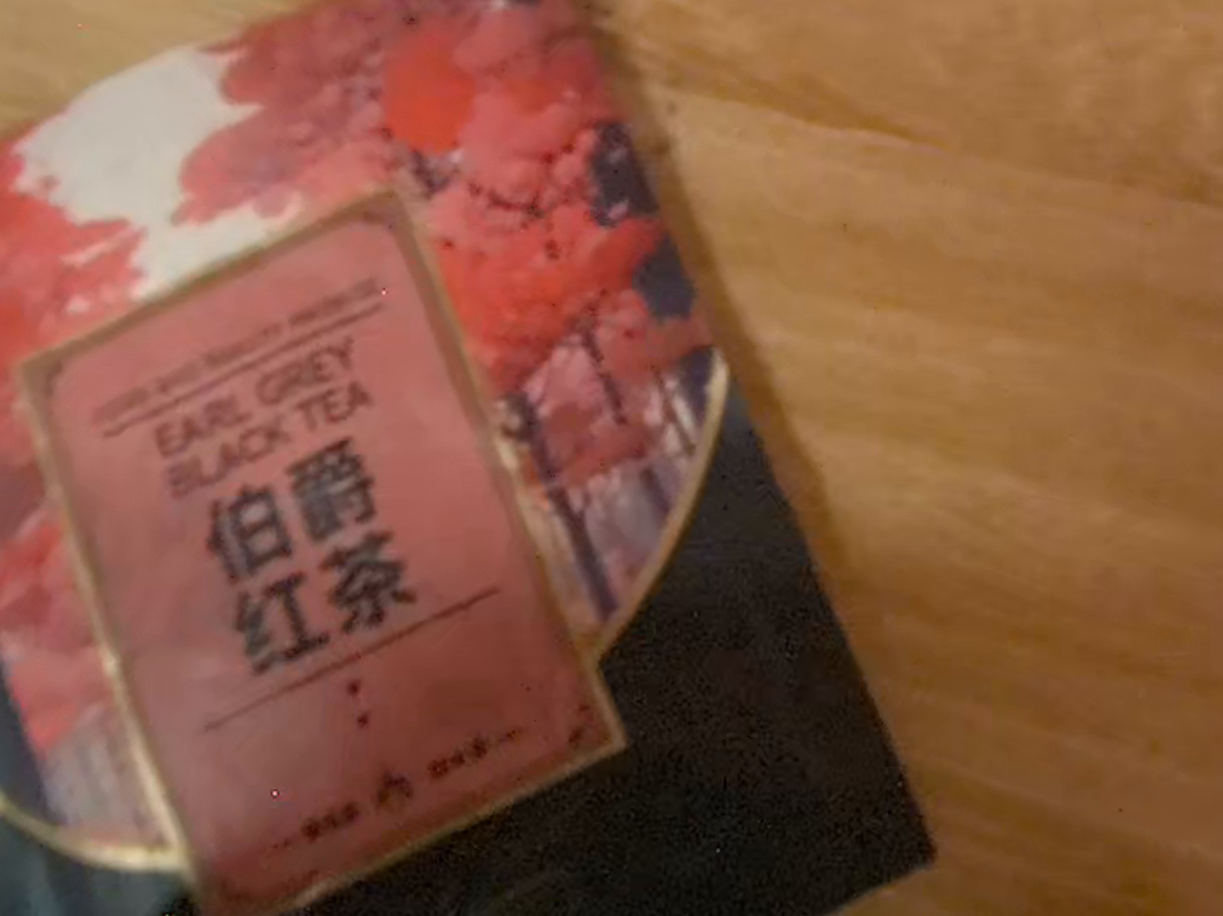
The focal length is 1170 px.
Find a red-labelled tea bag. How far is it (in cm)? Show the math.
Location: (313, 533)
Opposite edges: (191, 279), (419, 845)
Apparent size = √((419 − 191)² + (845 − 279)²) = 610 px
True size ≈ 5.0 cm
Depth = focal length × true size ÷ apparent size = 1170 × 5.0 ÷ 610 = 9.6 cm
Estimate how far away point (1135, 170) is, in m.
0.111
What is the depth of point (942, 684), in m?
0.103
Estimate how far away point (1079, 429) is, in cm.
10.6
